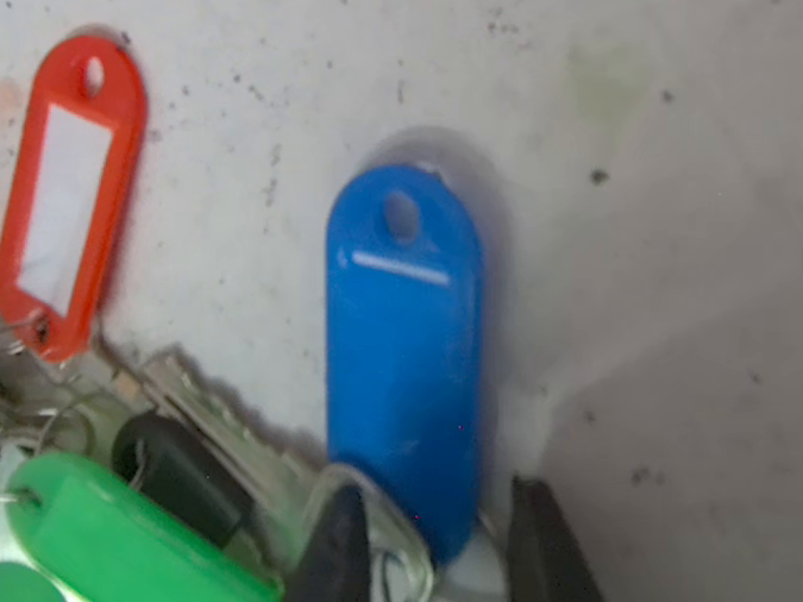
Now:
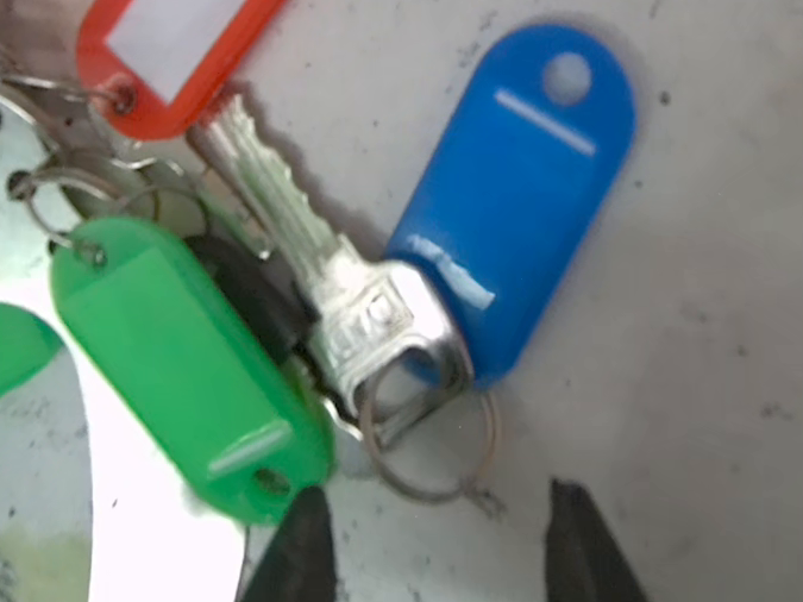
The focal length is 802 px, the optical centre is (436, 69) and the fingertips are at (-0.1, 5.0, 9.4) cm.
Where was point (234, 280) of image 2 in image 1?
[156, 480]
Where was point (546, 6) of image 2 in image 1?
[320, 128]
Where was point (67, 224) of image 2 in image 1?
[6, 478]
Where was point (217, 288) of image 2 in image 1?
[141, 494]
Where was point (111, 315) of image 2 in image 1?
[67, 545]
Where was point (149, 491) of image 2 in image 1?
out of view
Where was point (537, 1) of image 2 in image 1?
[307, 123]
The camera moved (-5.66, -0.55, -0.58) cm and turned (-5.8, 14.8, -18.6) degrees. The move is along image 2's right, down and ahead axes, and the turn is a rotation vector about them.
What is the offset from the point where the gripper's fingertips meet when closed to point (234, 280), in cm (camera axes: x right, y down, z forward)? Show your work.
Same point in image 1: (156, 480)
Lens distortion: small
Corrected for the turn = (156, 480) rotated by (5.8, -14.8, 18.6) degrees = (-209, 282)
Disparity in x = -209 - 234 = -443 px
Pixels from centre = -209 - 436 = -645 px
Depth = (focal length × move right - pixels from centre × move ahead) / disparity = (802 × (-5.66) - (-645) × (-0.58)) / (-443) = (-4539.32 - 374.1) / (-443) = -4913.42 / (-443) = 11.1 cm
Right of the camera ≈ -2.8 cm
Down from the camera ≈ 2.7 cm
From the fingertips = (right, down, depth) - fingertips = (-2.8, 2.7, 11.1) - (-0.1, 5.0, 9.4) = (-2.7, -2.3, 1.7) cm
Between the fingers? no
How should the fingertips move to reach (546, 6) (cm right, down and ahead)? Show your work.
Same point in image 1: (320, 128)
Lens distortion: small
Corrected for the turn = (320, 128) rotated by (5.8, -14.8, 18.6) degrees = (98, -29)
Disparity in x = 98 - 546 = -448 px
Pixels from centre = 98 - 436 = -338 px
Depth = (focal length × move right - pixels from centre × move ahead) / disparity = (802 × (-5.66) - (-338) × (-0.58)) / (-448) = (-4539.32 - 196.04) / (-448) = -4735.36 / (-448) = 10.6 cm
Right of the camera = (x - centre x) × depth / focal length = (546 - 436) × 10.6 / 802 = 1.5 cm
Down from the camera = (y - centre y) × depth / focal length = (6 - 69) × 10.6 / 802 = -0.8 cm
From the fingertips = (right, down, depth) - fingertips = (1.5, -0.8, 10.6) - (-0.1, 5.0, 9.4) = (1.6, -5.8, 1.2) cm
Between the fingers? no
